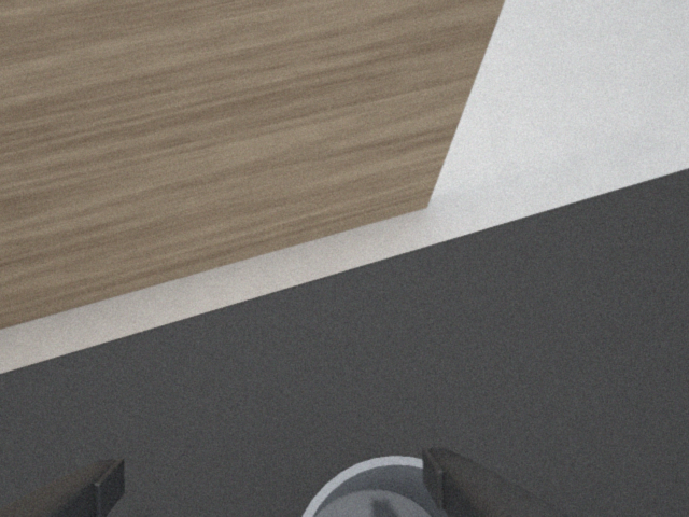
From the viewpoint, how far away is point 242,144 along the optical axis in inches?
29.87

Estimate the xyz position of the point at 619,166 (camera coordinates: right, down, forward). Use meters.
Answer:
(0.549, -0.184, 1.194)

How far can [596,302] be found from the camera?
1.104 feet

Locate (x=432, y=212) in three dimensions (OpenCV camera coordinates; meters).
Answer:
(0.164, -0.086, 1.107)

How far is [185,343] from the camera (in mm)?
305

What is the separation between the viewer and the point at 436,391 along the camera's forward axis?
305 mm

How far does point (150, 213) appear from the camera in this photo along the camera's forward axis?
813 mm

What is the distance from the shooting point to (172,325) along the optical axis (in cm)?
30.9

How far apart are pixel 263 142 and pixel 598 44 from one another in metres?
0.96

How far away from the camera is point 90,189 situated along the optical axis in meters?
0.72

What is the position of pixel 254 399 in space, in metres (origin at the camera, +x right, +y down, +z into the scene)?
(-0.046, 0.071, 0.295)

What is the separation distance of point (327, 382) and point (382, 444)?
0.04m

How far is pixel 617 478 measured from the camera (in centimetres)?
29.2

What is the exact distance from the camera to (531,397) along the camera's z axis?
0.31 metres
